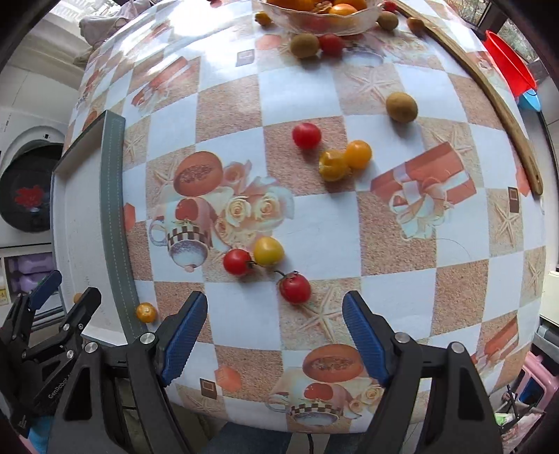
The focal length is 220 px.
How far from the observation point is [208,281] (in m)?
0.18

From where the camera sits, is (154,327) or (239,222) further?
(154,327)

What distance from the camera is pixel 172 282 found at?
0.630 feet

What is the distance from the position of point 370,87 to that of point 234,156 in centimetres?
13.7

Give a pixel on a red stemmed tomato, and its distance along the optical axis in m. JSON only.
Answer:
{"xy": [295, 287], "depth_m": 0.145}

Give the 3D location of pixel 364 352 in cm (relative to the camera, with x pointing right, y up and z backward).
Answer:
(3.8, -4.8, -7.5)

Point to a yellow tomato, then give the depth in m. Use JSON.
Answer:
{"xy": [268, 251], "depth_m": 0.150}

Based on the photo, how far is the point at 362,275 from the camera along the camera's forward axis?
152 mm

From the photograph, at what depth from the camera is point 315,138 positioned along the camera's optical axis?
140 millimetres

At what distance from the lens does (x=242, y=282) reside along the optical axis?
0.571 feet

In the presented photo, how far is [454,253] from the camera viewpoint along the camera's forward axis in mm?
131

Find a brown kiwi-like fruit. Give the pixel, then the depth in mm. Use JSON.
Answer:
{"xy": [401, 106], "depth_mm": 117}

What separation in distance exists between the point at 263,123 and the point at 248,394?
0.25 metres

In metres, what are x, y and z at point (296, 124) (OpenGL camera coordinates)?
(0.018, 0.093, -0.157)

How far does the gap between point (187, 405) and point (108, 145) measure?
1.086 feet

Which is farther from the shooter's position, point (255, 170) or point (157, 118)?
point (157, 118)

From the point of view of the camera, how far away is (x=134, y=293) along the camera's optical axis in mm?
201

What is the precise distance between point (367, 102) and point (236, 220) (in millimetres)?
151

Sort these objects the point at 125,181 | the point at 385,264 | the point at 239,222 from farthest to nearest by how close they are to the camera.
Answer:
1. the point at 125,181
2. the point at 239,222
3. the point at 385,264

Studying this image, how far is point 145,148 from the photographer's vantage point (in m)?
0.19

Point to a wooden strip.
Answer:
(489, 101)
